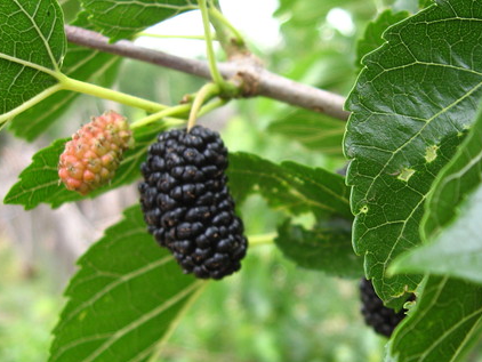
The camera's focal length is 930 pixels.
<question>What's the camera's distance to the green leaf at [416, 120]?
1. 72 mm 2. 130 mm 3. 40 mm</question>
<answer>2</answer>
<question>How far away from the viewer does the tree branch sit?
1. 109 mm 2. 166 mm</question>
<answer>2</answer>
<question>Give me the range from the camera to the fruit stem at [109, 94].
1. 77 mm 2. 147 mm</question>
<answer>2</answer>
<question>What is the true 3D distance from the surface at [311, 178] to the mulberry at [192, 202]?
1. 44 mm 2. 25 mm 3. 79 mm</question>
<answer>2</answer>
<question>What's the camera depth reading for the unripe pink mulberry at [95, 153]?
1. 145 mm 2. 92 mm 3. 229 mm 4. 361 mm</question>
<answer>1</answer>
